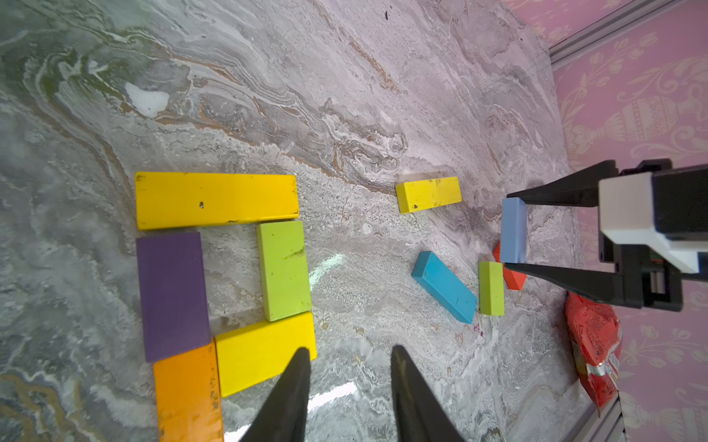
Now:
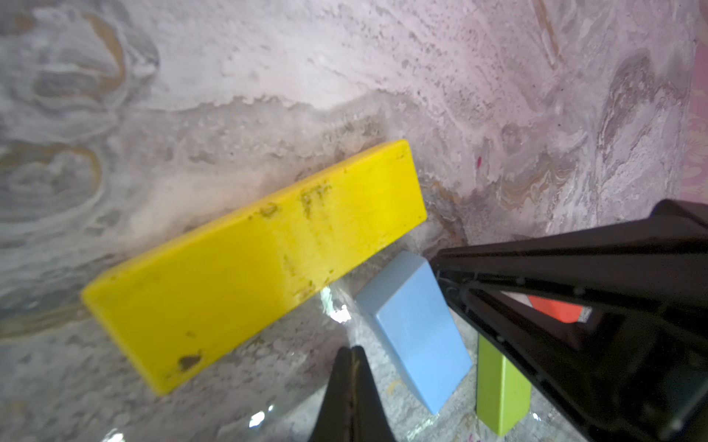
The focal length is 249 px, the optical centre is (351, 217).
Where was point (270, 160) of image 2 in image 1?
[423, 173]
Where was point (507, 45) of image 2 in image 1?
[481, 162]
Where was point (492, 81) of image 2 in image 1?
[477, 172]
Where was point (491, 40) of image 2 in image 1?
[476, 159]
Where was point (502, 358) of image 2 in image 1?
[489, 274]
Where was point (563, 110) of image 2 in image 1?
[505, 191]
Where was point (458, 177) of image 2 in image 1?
[468, 199]
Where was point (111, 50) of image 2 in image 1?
[402, 143]
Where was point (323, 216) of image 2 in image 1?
[439, 187]
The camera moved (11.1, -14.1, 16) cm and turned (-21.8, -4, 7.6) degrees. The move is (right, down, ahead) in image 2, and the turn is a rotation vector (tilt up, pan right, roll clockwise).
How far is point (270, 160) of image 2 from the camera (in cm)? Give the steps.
Match in image 1: (423, 173)
Lens distortion: small
Without the rotation = (423, 173) rotated by (21.8, 4, -7.6) degrees = (442, 47)
Parallax in x = 442 - 270 = 172 px
Pixels from centre = 442 - 351 = 91 px
Depth = (focal length * move right - pixels from centre * move ahead) / parallax = (249 * 11.1 - 91 * 16) / 172 = (2763.9 - 1456) / 172 = 1307.9 / 172 = 7.6 cm
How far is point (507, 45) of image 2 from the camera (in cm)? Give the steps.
Match in image 1: (481, 162)
Lens distortion: small, but non-square pixels can throw off triangulation
Depth by eye ~ 12.3 cm
